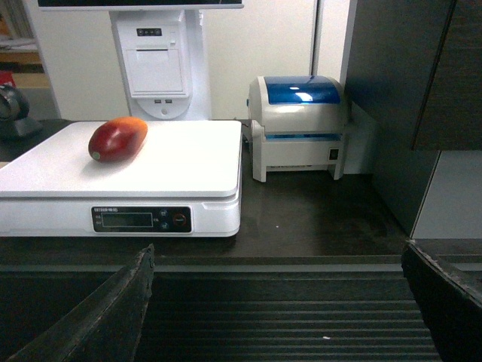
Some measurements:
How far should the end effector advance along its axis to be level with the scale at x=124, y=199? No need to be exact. 25 centimetres
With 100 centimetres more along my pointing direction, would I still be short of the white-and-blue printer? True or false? false
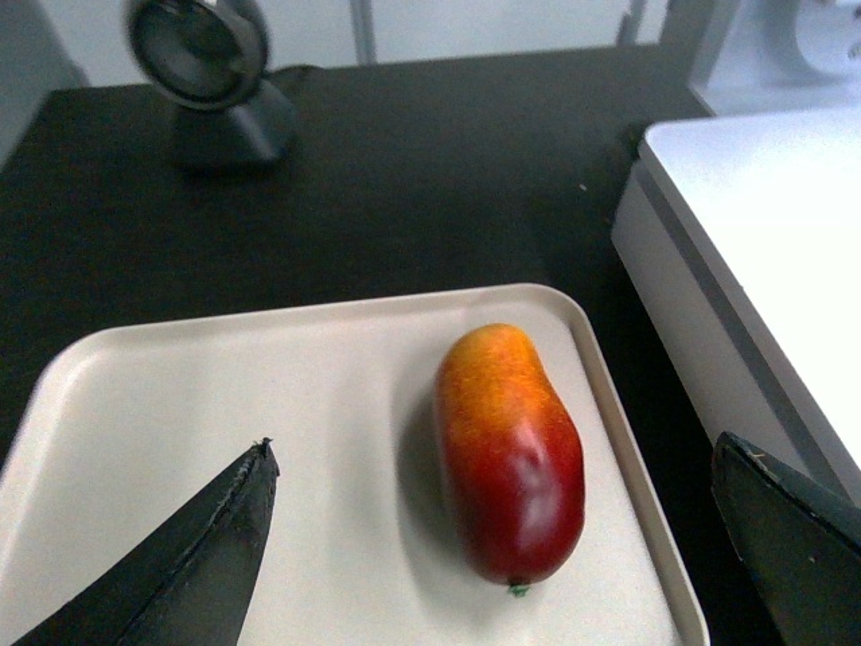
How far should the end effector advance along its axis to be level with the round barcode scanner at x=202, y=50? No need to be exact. 33 centimetres
